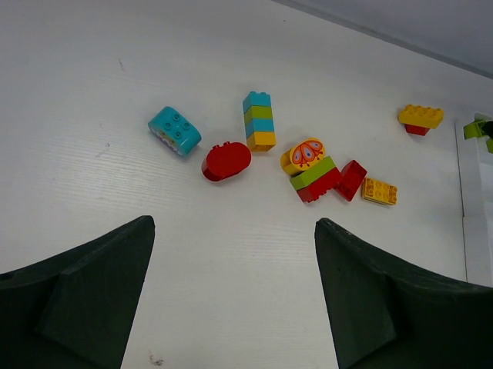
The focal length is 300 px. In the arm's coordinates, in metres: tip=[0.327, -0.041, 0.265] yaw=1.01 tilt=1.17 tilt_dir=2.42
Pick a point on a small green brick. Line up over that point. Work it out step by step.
Small green brick: at (303, 180)
Spot straight below the gripper: (169, 250)
Offset right in the picture ≈ 0.174 m
Offset up in the picture ≈ 0.100 m
Picture right, in the arm's axes = (cos(yaw), sin(yaw)) = (cos(1.01), sin(1.01)) = (0.532, 0.847)
Picture up, in the arm's axes = (-sin(yaw), cos(yaw)) = (-0.847, 0.532)
Move = offset right × picture right + offset up × picture up = 0.174 × (0.532, 0.847) + 0.100 × (-0.847, 0.532) = (0.008, 0.201) m
Goal = tip + move = (0.327, -0.041) + (0.008, 0.201) = (0.335, 0.160) m
Distance to move = √(0.008² + 0.201²) = 0.201 m
Already lined up (within 0.02 m)? 0.201 ≥ 0.02, so no
